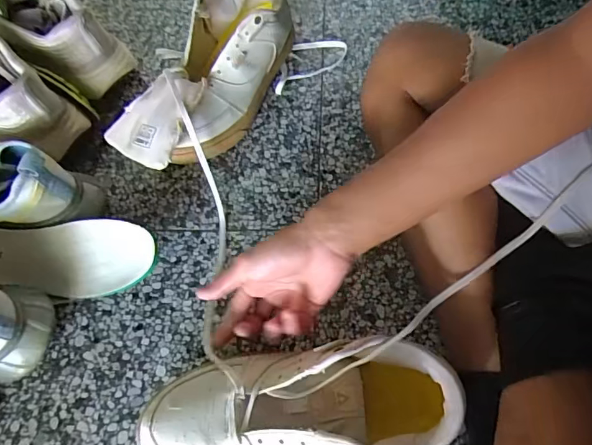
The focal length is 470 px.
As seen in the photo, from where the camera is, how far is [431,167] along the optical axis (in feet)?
1.243

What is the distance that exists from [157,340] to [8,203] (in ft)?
0.675

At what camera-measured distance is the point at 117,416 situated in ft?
1.592

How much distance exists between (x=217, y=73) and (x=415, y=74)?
0.256 m

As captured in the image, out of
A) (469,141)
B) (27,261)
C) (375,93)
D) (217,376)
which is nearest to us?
(469,141)

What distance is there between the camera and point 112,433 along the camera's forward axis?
47.8cm

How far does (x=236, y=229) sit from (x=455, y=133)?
293mm

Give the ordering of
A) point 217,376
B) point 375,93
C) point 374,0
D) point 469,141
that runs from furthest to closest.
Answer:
1. point 374,0
2. point 375,93
3. point 217,376
4. point 469,141

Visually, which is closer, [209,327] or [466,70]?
[466,70]

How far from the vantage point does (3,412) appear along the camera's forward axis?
0.500 meters

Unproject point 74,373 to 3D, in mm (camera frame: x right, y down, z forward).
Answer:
(-232, 159, 511)

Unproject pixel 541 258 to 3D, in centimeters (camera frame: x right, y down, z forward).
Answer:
(21.3, 3.1, 39.9)

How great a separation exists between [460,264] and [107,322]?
38.0cm

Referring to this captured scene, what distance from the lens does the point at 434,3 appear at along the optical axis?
72.8 cm

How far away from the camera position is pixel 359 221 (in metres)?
0.397

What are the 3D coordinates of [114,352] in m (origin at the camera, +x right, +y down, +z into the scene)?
(-0.193, 0.139, 0.516)

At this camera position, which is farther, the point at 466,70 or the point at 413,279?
the point at 413,279

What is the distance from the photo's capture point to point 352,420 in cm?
39.6

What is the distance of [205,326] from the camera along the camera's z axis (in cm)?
51.7

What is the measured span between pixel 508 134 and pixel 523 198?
8.6cm

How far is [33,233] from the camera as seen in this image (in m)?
0.554

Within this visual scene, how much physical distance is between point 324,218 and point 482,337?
178mm
